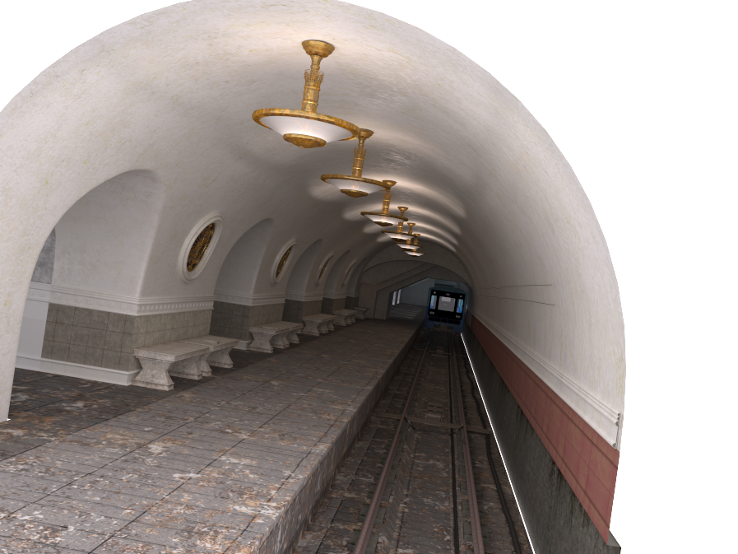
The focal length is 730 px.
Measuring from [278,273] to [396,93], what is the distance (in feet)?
35.1

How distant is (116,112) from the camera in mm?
7063

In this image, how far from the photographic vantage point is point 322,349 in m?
18.4

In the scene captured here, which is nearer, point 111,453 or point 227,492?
point 227,492

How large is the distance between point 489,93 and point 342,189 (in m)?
4.60

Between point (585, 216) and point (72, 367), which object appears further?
point (72, 367)

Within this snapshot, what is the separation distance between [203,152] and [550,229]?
4593mm

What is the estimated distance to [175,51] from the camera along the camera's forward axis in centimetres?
651

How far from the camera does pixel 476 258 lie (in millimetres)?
21602

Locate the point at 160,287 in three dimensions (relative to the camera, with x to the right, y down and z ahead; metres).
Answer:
(-3.10, 0.16, 10.87)

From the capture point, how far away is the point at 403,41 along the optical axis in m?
5.94

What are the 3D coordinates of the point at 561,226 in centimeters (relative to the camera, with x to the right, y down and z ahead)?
(179, -47, 676)

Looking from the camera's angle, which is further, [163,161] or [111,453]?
[163,161]

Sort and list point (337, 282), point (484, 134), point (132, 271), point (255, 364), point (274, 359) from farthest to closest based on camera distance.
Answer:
1. point (337, 282)
2. point (274, 359)
3. point (255, 364)
4. point (132, 271)
5. point (484, 134)

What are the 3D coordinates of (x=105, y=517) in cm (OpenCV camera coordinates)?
(-187, 171, 520)

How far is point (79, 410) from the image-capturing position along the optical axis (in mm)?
8301

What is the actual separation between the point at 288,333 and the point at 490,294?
19.3ft

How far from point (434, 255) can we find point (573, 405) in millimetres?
27268

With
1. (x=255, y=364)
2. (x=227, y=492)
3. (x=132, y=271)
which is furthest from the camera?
(x=255, y=364)

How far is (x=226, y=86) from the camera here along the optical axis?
25.4 feet

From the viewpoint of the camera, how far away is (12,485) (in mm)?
5588

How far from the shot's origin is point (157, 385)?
10202 mm

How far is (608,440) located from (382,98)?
180 inches
